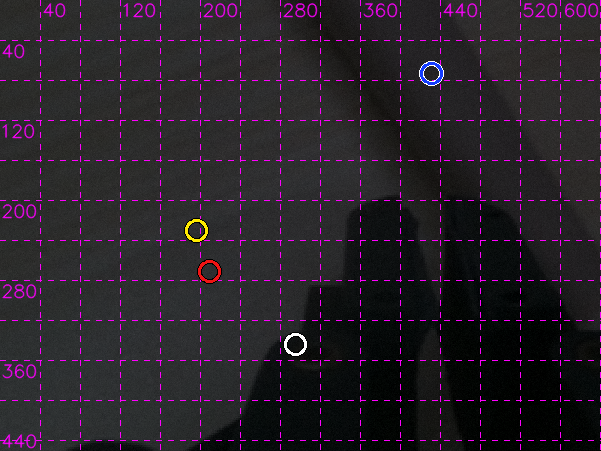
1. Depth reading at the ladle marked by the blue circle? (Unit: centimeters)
11.4 cm
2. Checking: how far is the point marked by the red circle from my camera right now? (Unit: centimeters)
11.6 cm
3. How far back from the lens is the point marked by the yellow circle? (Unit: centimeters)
11.8 cm
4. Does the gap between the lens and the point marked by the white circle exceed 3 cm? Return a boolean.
True
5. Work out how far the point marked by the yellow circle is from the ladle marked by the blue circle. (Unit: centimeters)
5.0 cm
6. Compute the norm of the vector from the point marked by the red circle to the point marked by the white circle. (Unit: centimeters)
4.6 cm
